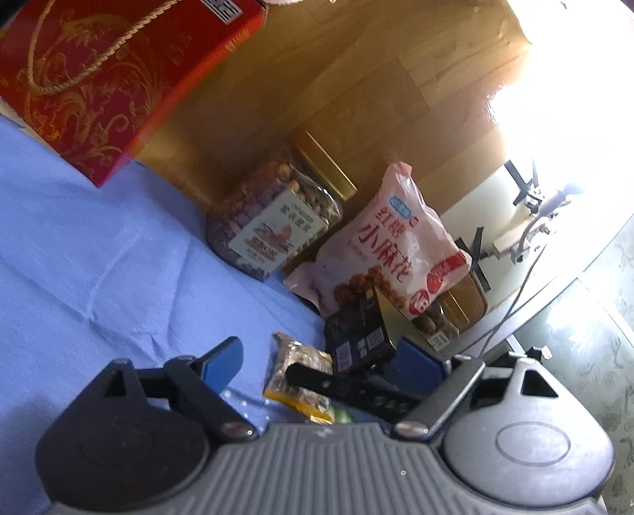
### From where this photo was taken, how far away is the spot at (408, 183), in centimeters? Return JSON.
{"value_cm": 37.8}

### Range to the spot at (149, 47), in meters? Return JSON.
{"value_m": 0.134}

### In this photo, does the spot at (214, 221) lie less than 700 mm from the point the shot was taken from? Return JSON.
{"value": true}

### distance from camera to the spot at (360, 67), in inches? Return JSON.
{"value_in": 11.5}

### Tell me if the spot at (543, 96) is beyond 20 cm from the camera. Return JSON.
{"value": true}

